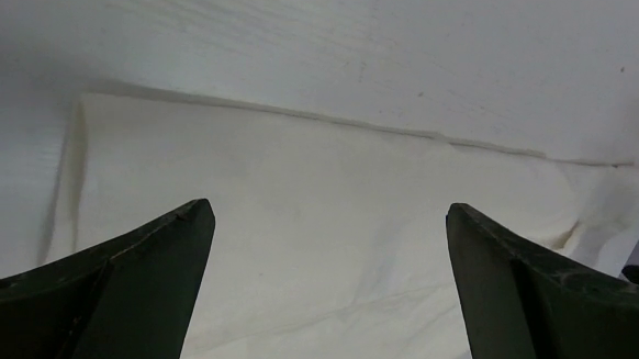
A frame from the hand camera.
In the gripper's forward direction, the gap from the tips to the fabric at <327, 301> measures 3.8 centimeters.
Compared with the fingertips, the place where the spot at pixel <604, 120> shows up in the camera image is higher.
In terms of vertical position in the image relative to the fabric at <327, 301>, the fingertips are further up.
